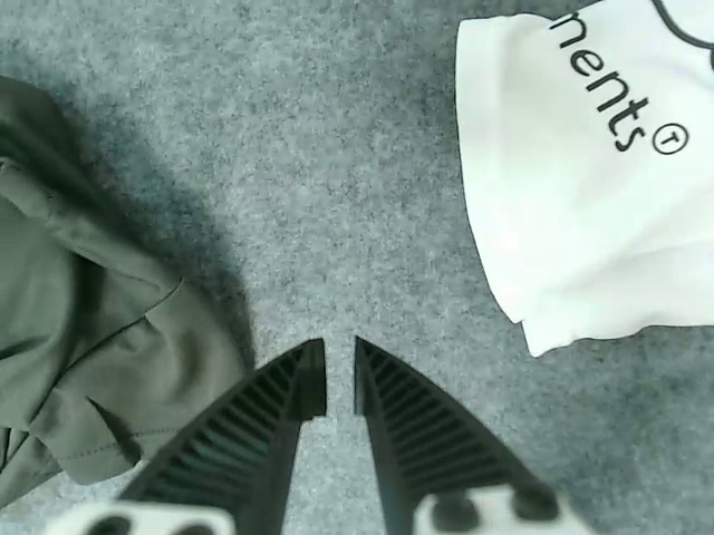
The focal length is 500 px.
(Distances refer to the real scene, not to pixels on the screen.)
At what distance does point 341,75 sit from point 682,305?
0.176 meters

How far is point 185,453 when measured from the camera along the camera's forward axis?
90 millimetres

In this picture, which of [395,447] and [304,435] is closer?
[395,447]

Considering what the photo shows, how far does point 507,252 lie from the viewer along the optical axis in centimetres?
21.2

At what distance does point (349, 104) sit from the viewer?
0.714ft

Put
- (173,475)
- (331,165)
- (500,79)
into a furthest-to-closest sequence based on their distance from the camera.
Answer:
(331,165) → (500,79) → (173,475)

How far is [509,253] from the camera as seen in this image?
212 mm

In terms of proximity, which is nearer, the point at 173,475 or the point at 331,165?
the point at 173,475

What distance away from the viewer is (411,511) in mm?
77

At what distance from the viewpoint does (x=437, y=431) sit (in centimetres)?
9.6

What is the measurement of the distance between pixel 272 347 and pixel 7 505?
18.2 centimetres

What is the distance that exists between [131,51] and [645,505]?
32.0 centimetres

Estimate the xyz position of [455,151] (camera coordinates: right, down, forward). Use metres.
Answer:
(0.044, -0.051, 0.219)

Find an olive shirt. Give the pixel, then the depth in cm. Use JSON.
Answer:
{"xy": [78, 333], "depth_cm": 23.0}

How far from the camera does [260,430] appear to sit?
97 mm

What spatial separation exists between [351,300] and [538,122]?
11.0 centimetres

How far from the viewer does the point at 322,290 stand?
236 mm

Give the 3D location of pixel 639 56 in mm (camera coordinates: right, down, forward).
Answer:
(111, -83, 197)
